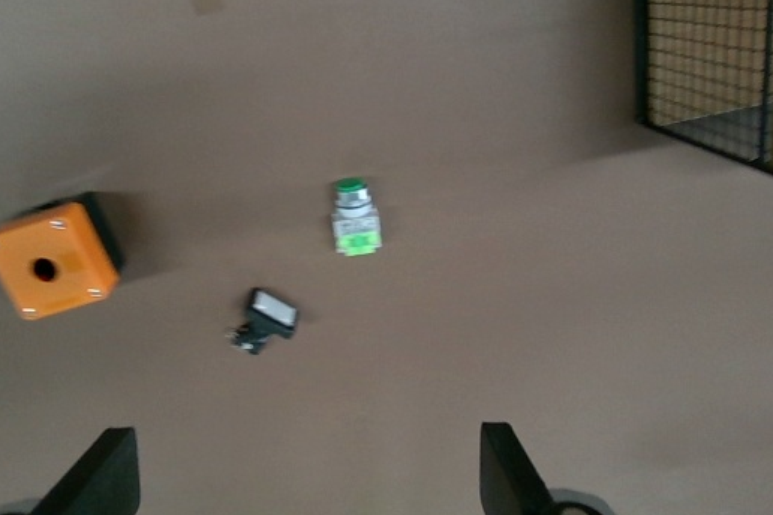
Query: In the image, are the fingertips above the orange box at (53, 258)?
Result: no
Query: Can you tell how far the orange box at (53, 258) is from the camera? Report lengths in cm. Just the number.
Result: 45.9
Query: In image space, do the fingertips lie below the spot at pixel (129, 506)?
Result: no
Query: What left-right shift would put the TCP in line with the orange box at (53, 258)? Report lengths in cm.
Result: left: 22.6
